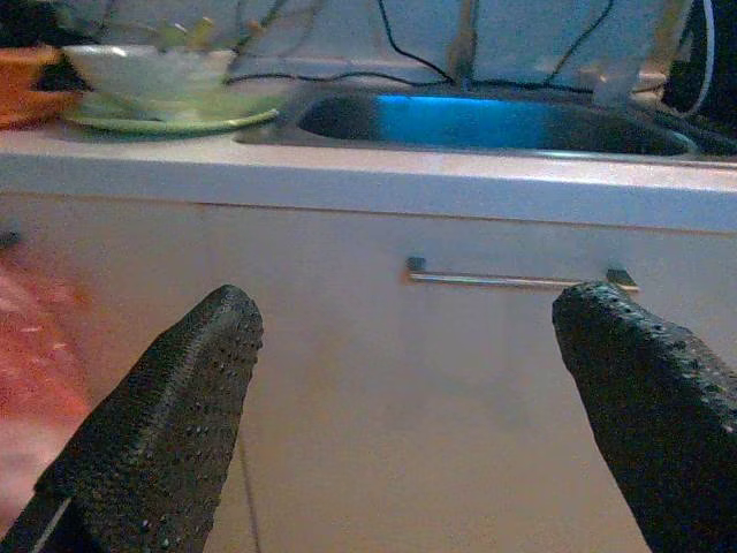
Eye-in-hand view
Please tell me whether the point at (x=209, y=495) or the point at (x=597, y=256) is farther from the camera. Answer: point at (x=597, y=256)
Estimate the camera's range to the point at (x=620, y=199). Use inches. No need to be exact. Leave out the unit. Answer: 15
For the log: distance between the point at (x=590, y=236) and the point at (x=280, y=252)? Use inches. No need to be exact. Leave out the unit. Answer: 11
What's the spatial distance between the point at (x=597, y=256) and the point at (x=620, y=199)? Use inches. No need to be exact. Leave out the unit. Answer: 2
